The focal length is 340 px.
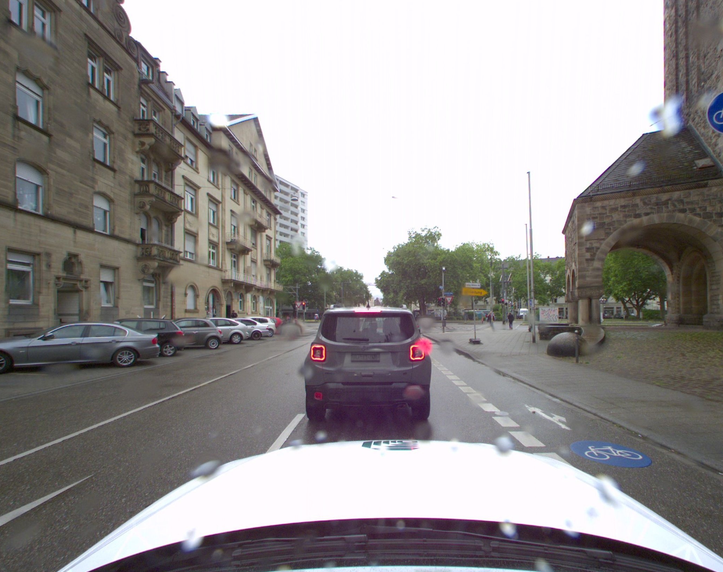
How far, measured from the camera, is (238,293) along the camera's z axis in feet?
115

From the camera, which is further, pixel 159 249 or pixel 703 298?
pixel 159 249

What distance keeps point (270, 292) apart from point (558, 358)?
126 feet

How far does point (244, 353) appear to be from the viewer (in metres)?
15.5

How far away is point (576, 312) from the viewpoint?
1825 centimetres

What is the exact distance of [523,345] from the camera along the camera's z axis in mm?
14174

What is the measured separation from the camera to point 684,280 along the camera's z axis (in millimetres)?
17262

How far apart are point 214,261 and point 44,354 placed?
2167 centimetres

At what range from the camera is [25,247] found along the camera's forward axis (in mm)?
14827

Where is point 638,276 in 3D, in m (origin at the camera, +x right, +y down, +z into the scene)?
(46.42, -1.53, 53.80)

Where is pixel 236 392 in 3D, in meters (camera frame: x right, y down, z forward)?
(-2.57, 2.20, 7.13)

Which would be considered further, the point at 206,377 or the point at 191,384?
the point at 206,377

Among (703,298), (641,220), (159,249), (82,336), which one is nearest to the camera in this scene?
(82,336)

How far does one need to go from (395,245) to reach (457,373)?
234 ft

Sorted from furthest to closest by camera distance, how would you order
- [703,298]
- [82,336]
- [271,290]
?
[271,290]
[703,298]
[82,336]

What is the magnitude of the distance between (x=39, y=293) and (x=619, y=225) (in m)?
25.4

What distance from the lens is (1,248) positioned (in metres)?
14.0

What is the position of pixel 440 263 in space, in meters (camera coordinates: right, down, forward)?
(17.68, -4.87, 74.26)

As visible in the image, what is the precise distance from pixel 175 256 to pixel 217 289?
7.83m

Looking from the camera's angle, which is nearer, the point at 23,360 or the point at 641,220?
the point at 23,360

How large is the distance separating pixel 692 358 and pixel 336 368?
1018 cm

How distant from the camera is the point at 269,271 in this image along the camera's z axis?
4560cm

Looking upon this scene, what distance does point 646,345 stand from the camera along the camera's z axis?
10700 mm
